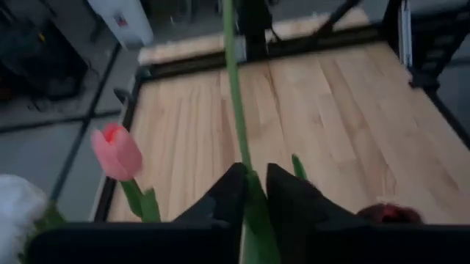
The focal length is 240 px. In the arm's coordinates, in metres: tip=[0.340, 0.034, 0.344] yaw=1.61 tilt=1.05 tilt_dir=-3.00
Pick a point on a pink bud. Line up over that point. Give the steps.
Pink bud: pixel (115, 151)
Going straight down, the gripper lands: below the picture
Gap right in the picture ~ -0.100 m
Gap up in the picture ~ 0.041 m
Picture right, in the arm's axes = (cos(yaw), sin(yaw)) = (cos(1.61), sin(1.61)) = (-0.039, 0.999)
Picture up, in the arm's axes = (-sin(yaw), cos(yaw)) = (-0.999, -0.039)
Move = gap right * picture right + gap up * picture up = -0.100 * (-0.039, 0.999) + 0.041 * (-0.999, -0.039) = (-0.037, -0.101) m
New position = tip + move = (0.340, 0.034) + (-0.037, -0.101) = (0.303, -0.067) m
Distance to move = sqrt((-0.037)**2 + (-0.101)**2) = 0.108 m
Lined up before the move (within 0.02 m)? 0.108 >= 0.02, so no
